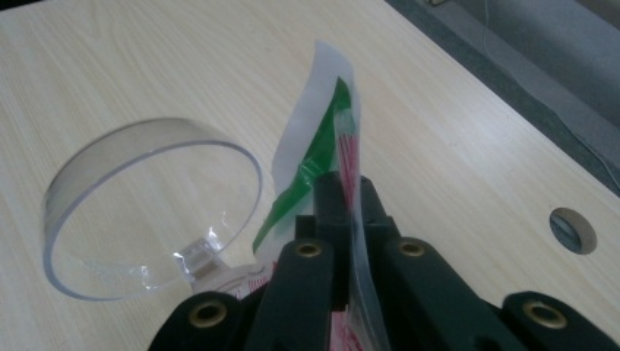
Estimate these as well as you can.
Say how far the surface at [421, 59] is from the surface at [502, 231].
22.7 centimeters
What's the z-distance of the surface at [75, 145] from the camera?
28.5 centimeters
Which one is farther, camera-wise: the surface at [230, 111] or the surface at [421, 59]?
the surface at [421, 59]
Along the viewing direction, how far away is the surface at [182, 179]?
28.2 centimeters
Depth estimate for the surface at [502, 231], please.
30.1 centimeters
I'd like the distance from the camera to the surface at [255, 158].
30.2 centimeters
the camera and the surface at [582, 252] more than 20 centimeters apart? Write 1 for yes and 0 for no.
1
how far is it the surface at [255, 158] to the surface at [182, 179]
6.8 centimeters
